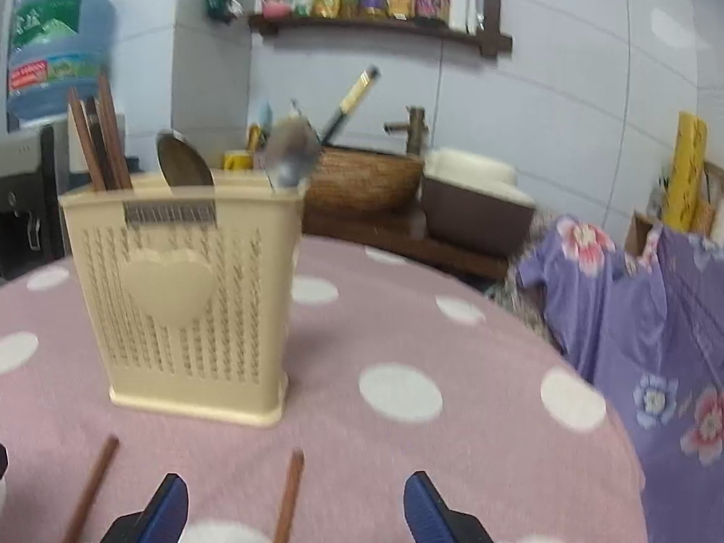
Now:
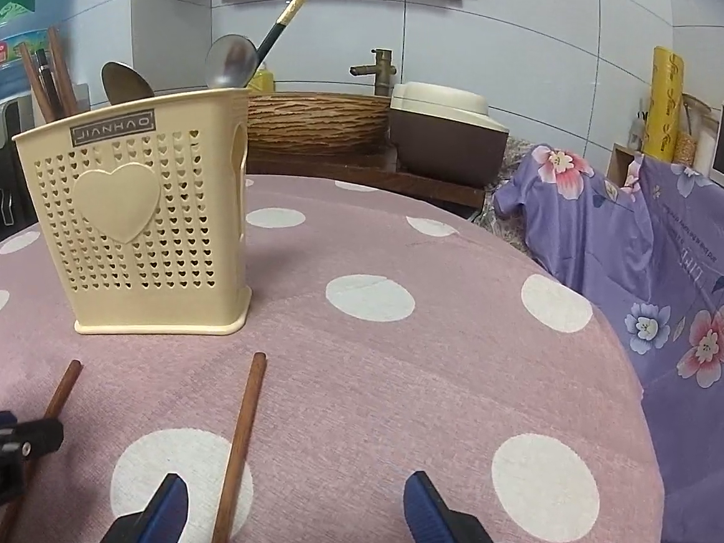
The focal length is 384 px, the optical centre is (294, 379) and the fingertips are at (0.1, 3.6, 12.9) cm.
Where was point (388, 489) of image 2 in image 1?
out of view
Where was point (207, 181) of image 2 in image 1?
[263, 281]
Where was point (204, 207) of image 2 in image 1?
[256, 305]
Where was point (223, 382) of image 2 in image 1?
[262, 479]
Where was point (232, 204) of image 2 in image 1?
[284, 302]
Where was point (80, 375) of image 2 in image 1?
[116, 452]
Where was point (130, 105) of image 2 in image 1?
[191, 194]
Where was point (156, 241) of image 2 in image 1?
[203, 329]
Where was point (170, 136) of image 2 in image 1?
[230, 231]
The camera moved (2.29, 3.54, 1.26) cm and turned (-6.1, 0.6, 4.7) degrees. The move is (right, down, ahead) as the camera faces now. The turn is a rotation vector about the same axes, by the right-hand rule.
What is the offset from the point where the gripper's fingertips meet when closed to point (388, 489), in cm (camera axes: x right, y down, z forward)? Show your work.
In image 1: out of view, so can't triangulate
Depth ≈ 16.9 cm
Right of the camera ≈ 4.3 cm
Down from the camera ≈ 5.1 cm
Offset = (right, down, depth) − fingertips = (4.3, 5.1, 16.9) − (0.1, 3.6, 12.9) = (4.2, 1.5, 4.0) cm
Between the fingers? no
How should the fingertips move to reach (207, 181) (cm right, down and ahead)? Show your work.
In image 1: (263, 281)
Lens distortion: too large to triangulate
Depth ≈ 18.1 cm
Right of the camera ≈ -4.7 cm
Down from the camera ≈ -10.5 cm
Offset = (right, down, depth) − fingertips = (-4.7, -10.5, 18.1) − (0.1, 3.6, 12.9) = (-4.8, -14.1, 5.2) cm
Between the fingers? no
